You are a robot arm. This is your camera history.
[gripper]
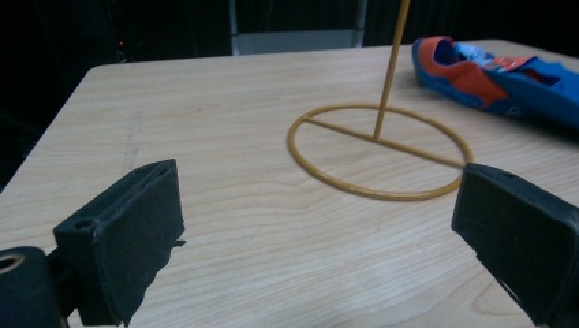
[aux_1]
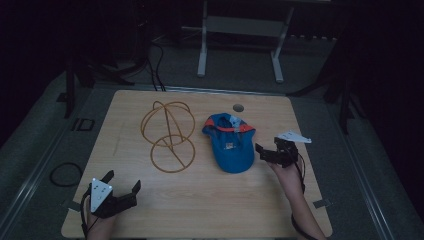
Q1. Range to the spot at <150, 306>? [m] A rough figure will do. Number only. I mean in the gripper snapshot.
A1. 0.14

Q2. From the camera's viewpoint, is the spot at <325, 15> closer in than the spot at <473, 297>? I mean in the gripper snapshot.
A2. no

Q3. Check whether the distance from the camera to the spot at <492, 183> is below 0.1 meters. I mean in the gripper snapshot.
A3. yes

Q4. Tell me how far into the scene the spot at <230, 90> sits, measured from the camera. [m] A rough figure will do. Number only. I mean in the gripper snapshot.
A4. 0.37

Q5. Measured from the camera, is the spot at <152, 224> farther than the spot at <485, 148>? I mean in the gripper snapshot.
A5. no

